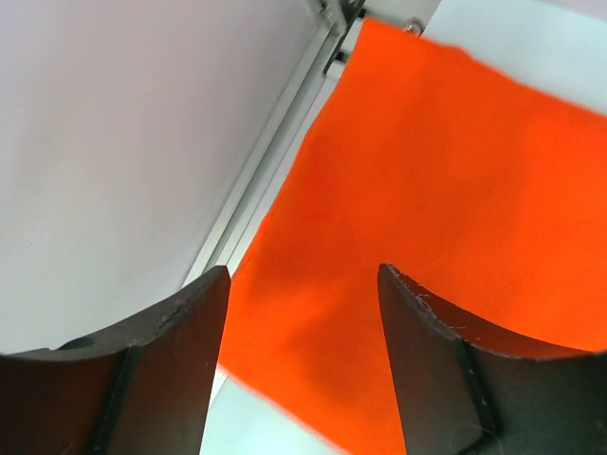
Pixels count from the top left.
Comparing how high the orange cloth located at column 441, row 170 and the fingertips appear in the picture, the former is higher.
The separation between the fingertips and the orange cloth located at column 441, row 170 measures 9.4 cm.
